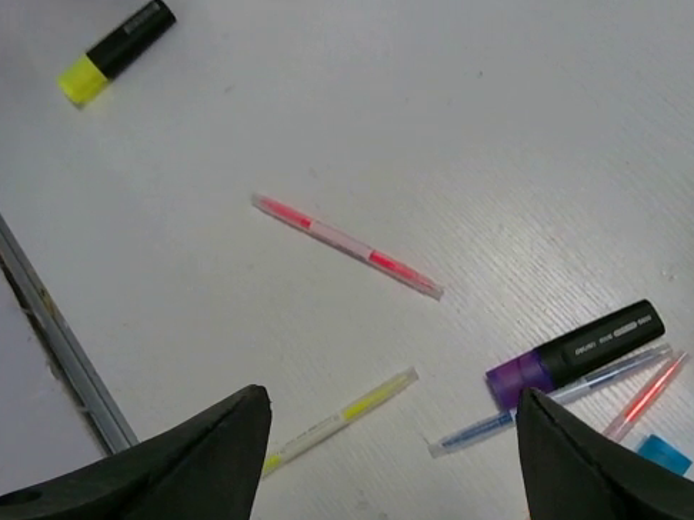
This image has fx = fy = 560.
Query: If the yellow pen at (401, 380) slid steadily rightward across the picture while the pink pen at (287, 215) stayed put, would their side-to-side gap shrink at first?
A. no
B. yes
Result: A
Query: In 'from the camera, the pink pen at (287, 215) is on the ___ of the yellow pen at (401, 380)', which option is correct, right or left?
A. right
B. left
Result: B
